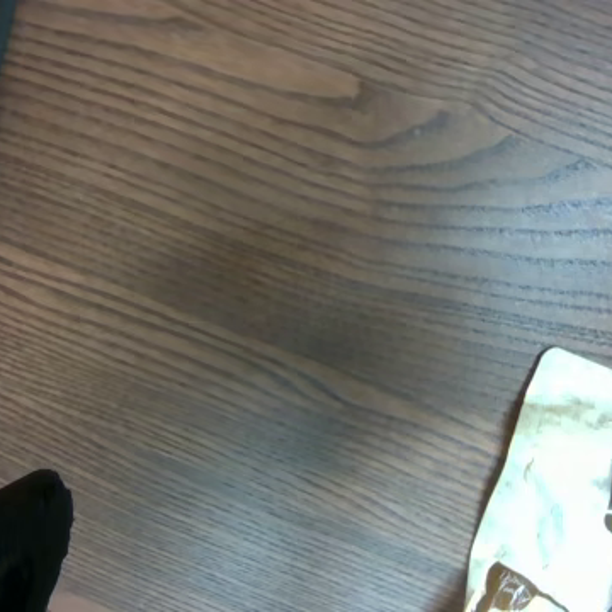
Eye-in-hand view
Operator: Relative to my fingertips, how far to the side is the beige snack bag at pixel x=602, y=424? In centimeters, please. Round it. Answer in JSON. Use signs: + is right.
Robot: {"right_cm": 11}
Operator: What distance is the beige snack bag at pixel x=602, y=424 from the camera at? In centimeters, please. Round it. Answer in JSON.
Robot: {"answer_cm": 24}
